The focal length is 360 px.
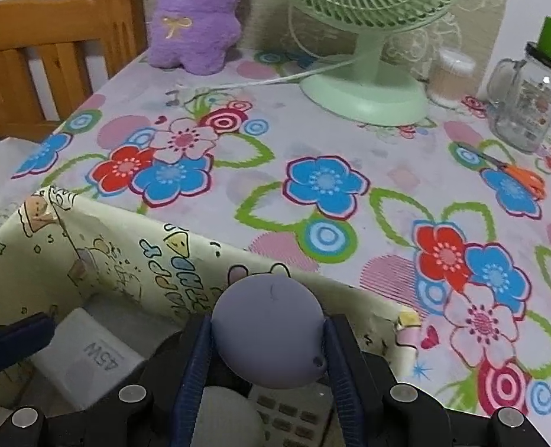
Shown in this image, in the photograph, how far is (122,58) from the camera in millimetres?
527

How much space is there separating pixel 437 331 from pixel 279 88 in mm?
346

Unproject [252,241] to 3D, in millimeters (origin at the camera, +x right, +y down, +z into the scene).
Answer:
(-18, 13, 276)

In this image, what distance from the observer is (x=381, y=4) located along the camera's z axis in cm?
27.6

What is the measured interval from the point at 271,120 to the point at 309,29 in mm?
220

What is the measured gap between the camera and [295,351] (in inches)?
4.43

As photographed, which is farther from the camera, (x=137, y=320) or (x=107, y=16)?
(x=107, y=16)

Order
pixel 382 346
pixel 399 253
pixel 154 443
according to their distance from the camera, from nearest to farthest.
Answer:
1. pixel 154 443
2. pixel 382 346
3. pixel 399 253

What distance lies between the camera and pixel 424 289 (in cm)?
25.6

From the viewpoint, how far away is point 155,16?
42.4 centimetres

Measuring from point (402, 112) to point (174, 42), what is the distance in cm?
30.6

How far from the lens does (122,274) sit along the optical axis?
0.18 m

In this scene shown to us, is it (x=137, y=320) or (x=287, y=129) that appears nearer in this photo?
(x=137, y=320)

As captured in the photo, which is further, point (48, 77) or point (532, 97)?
point (48, 77)

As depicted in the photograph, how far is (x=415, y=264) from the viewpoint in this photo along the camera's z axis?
0.27 meters

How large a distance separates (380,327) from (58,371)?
15.9 centimetres

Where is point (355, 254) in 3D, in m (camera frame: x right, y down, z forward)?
(0.061, 0.024, 0.274)

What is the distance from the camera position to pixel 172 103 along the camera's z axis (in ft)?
1.32

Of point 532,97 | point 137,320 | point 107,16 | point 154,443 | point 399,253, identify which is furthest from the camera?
point 107,16

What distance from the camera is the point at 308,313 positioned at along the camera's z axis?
119mm

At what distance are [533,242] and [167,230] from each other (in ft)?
1.11

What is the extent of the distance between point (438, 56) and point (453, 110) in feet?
0.26

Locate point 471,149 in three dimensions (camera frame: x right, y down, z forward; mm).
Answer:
(239, -91, 393)
